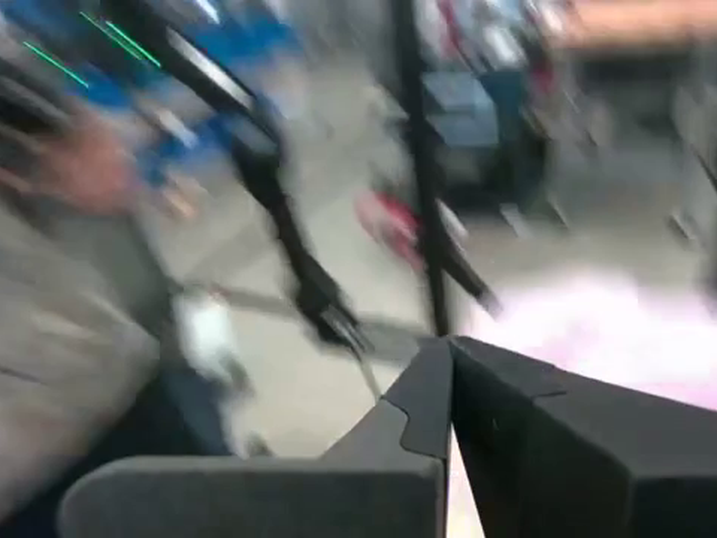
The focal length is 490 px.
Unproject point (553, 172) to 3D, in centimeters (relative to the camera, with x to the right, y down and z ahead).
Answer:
(113.7, -56.2, 272.3)

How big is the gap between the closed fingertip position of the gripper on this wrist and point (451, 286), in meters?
0.610

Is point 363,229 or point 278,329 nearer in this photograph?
point 278,329

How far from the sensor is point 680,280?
198.6 centimetres

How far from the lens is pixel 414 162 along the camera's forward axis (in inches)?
23.90

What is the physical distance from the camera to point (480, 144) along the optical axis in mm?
2641

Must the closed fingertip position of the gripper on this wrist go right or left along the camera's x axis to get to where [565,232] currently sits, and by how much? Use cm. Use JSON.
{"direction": "right", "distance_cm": 108.5}

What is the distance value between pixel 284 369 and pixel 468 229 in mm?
1338

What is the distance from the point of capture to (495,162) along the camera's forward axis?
8.841 feet

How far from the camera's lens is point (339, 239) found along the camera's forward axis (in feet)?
9.590

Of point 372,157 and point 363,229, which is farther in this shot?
point 372,157

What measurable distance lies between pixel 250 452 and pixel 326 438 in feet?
0.822

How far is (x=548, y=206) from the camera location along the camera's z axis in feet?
8.982

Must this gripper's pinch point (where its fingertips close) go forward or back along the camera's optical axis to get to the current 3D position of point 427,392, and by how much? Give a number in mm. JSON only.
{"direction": "back", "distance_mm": 31}

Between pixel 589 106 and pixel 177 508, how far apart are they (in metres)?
3.378

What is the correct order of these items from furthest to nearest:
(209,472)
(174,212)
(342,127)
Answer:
(342,127), (174,212), (209,472)

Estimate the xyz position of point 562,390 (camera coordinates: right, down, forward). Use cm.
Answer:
(3.0, 1.8, 6.8)

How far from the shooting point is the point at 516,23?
7.583 feet

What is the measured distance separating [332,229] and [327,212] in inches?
10.04

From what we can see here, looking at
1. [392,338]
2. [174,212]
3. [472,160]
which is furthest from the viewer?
[174,212]

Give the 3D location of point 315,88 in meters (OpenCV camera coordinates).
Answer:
(-0.365, -1.583, 4.296)

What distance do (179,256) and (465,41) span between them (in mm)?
2123

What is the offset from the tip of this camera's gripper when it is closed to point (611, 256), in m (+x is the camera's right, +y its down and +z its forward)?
(1.213, -0.082, 2.139)

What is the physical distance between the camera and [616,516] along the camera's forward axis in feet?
0.108

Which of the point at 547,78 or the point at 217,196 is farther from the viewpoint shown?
the point at 217,196

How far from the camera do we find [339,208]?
327.4cm

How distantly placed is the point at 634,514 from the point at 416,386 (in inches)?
1.85
